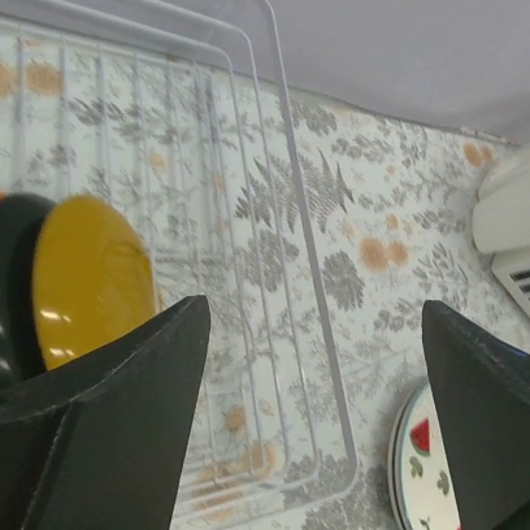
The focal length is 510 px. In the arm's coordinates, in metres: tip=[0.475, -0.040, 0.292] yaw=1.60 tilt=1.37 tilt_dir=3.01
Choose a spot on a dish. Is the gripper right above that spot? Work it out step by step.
Dish: at (92, 295)
Spot straight below the gripper: (78, 406)
Error right in the picture ~ -0.027 m, ignoring height (the point only appears right of the landing spot because of the viewpoint)
Error up in the picture ~ 0.045 m
Picture right, in the arm's axes = (cos(yaw), sin(yaw)) = (cos(1.60), sin(1.60)) = (-0.029, 1.000)
Picture up, in the arm's axes = (-sin(yaw), cos(yaw)) = (-1.000, -0.029)
Move = error right * picture right + error up * picture up = -0.027 * (-0.029, 1.000) + 0.045 * (-1.000, -0.029) = (-0.044, -0.028) m
Goal = tip + move = (0.475, -0.040) + (-0.044, -0.028) = (0.431, -0.068) m
Length of the move = sqrt((-0.044)**2 + (-0.028)**2) = 0.052 m
Lined up (within 0.02 m)? 0.052 >= 0.02, so no
